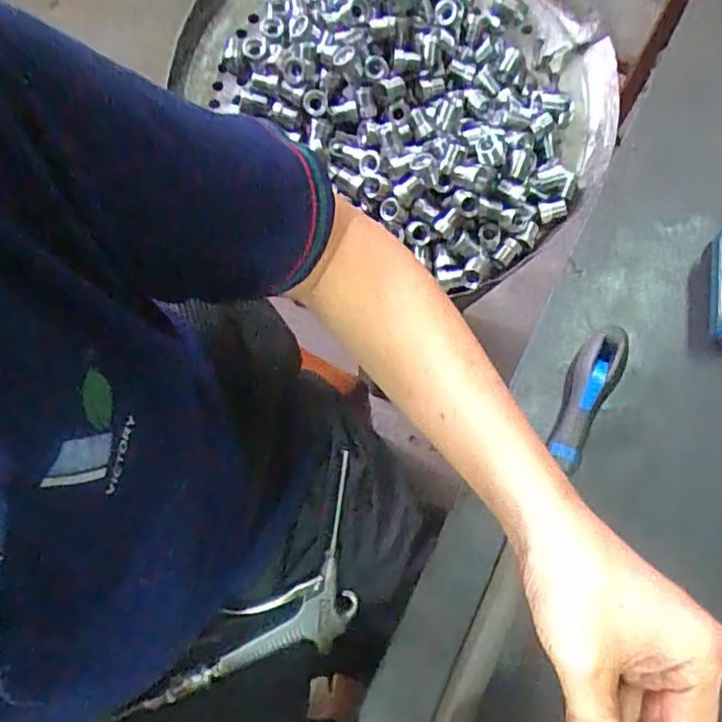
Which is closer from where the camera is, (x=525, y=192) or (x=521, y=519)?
(x=521, y=519)

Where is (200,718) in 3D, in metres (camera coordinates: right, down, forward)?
(-0.125, 0.279, 0.484)

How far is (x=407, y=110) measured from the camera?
541 millimetres

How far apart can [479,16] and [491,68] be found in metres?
0.057

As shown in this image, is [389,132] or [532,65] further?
[532,65]

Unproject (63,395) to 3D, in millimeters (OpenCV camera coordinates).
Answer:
(-106, 12, 224)

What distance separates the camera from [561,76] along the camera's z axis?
0.590 m

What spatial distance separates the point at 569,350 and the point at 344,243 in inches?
8.40

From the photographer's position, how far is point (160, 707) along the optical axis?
48.1cm

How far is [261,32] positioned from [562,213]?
0.318 meters

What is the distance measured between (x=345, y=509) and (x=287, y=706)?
0.165 metres

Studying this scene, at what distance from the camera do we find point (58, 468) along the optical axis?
0.223m

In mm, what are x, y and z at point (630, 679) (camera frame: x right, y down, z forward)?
(121, 142, 274)

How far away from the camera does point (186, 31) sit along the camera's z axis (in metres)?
0.582

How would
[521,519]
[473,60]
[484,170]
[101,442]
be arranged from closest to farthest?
[101,442] → [521,519] → [484,170] → [473,60]

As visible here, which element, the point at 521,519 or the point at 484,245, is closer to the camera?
the point at 521,519

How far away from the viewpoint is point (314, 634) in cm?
52.4

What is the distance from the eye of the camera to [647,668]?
247 mm

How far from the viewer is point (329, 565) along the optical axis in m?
0.546

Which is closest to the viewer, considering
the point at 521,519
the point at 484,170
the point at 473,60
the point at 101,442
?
the point at 101,442

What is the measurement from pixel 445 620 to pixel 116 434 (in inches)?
11.05

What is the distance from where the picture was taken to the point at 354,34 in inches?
21.43

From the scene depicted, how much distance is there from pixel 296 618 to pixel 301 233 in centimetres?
34.8
